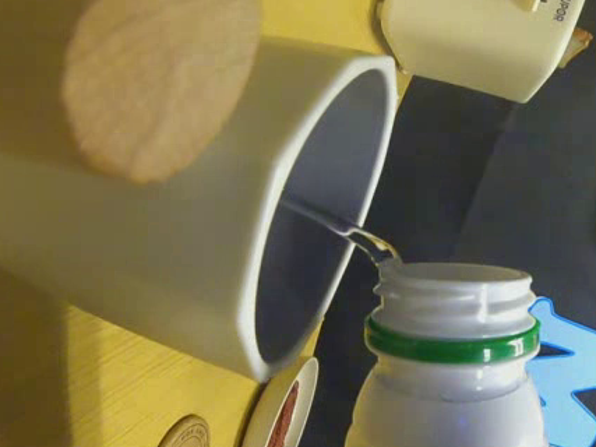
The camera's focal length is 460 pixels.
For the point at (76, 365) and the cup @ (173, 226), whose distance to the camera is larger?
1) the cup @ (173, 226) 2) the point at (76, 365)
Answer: 2
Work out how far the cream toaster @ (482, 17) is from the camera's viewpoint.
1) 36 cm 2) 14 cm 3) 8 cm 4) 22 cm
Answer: 1
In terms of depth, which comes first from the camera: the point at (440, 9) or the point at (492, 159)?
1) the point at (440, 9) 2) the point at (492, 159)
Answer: 1
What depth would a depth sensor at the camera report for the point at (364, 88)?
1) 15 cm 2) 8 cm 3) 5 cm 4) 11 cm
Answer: 4
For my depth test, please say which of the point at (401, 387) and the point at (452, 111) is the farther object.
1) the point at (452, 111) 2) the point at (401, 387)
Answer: 1
